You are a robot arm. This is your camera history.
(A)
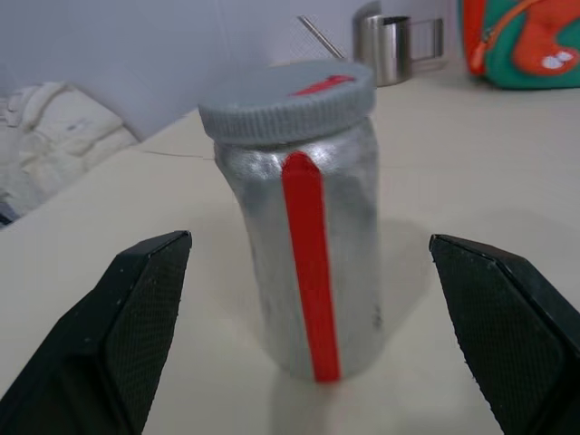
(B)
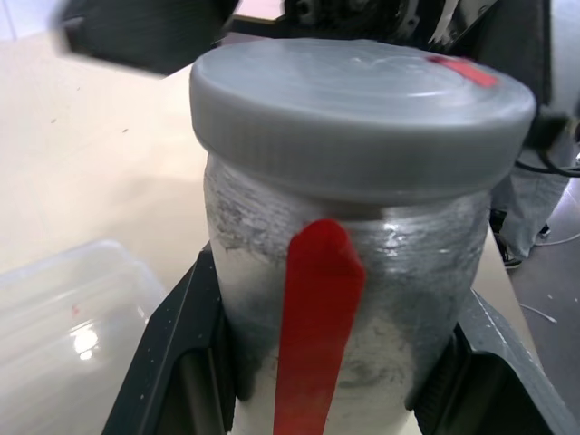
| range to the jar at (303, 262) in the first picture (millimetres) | 118 |
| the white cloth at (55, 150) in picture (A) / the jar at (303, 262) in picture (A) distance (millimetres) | 992 |
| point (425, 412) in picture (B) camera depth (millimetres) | 67 |
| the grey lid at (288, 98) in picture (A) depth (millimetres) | 98 |
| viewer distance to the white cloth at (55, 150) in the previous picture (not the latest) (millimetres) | 888 |
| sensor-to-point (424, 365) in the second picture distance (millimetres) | 62 |
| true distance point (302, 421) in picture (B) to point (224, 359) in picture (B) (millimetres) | 18 |
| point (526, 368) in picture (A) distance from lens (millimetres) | 64 |
